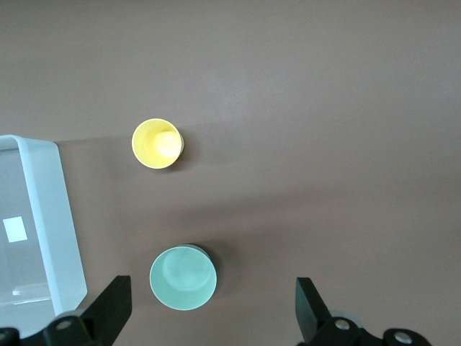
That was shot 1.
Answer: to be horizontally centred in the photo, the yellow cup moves right.
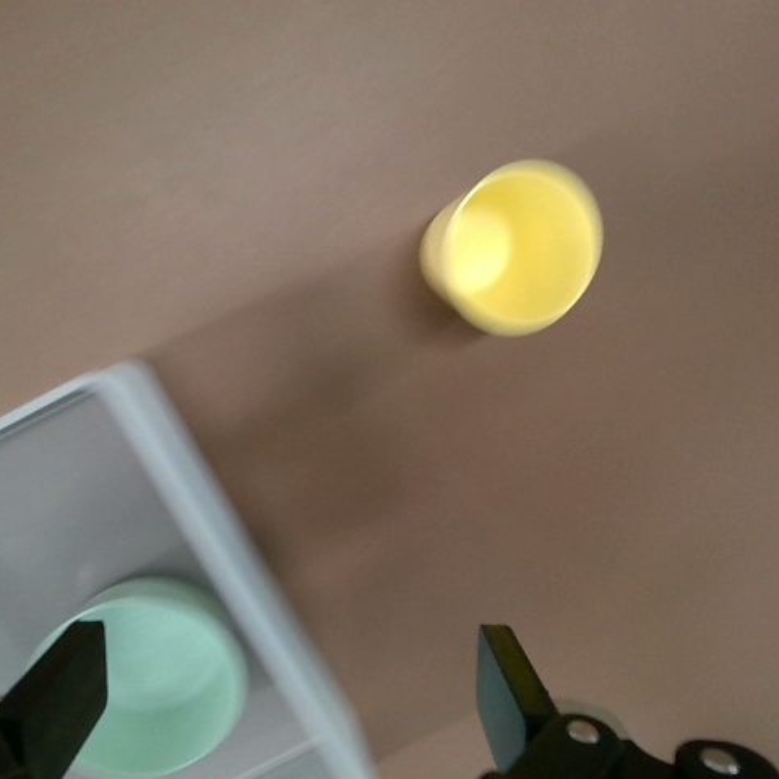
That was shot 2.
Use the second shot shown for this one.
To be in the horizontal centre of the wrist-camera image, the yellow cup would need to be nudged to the left.
